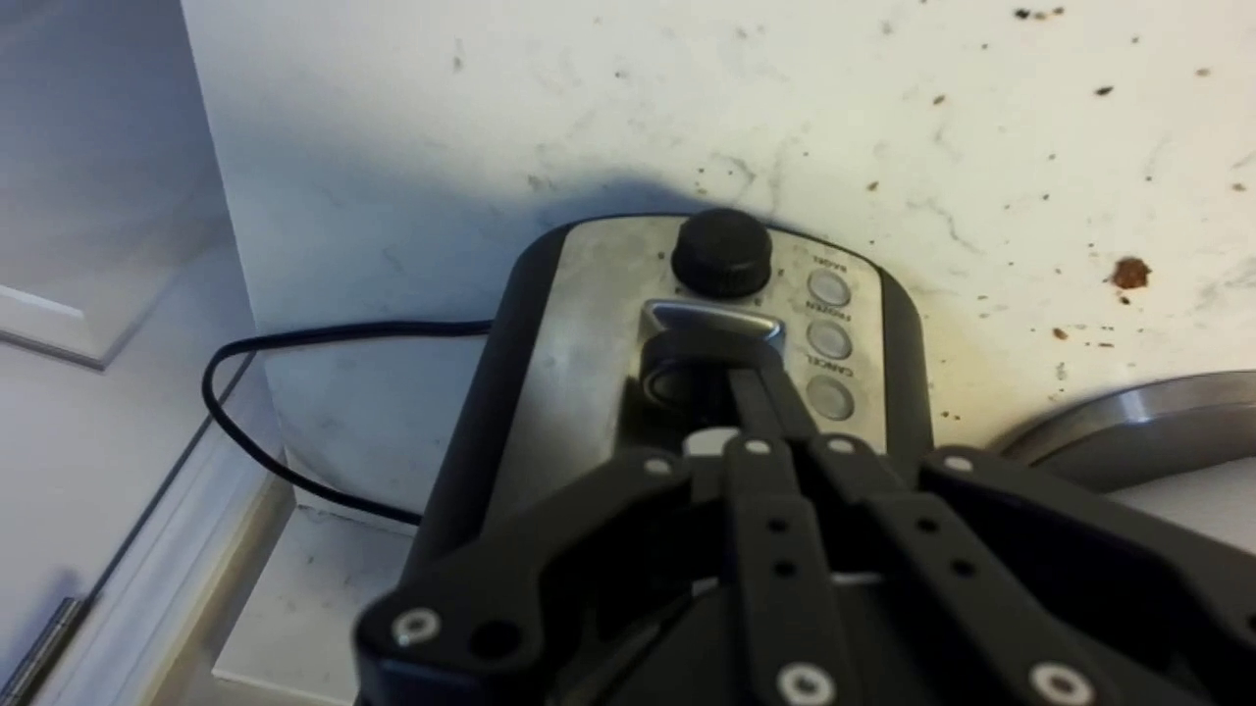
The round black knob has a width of 2.8 centimeters.
